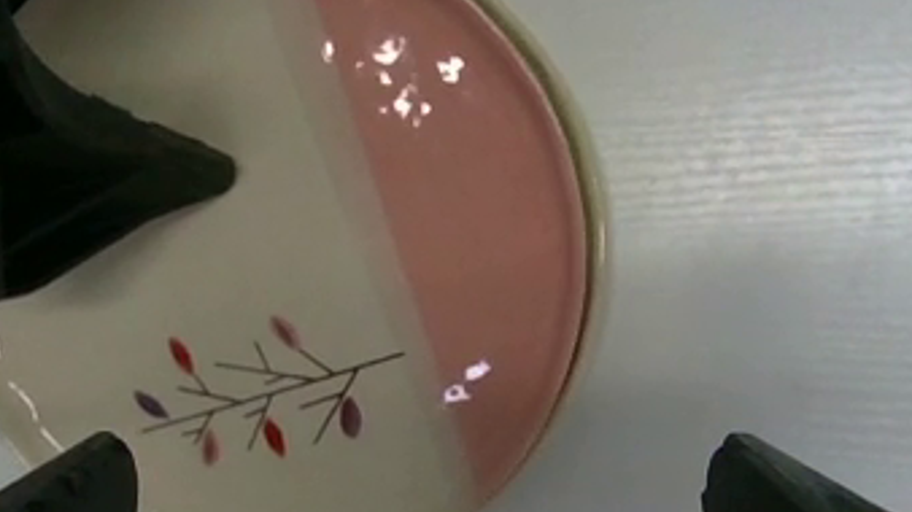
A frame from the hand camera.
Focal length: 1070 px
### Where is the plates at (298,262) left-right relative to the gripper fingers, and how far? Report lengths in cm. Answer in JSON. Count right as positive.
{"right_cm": -3.9}

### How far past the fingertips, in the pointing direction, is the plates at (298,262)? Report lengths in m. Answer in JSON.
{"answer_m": 0.153}

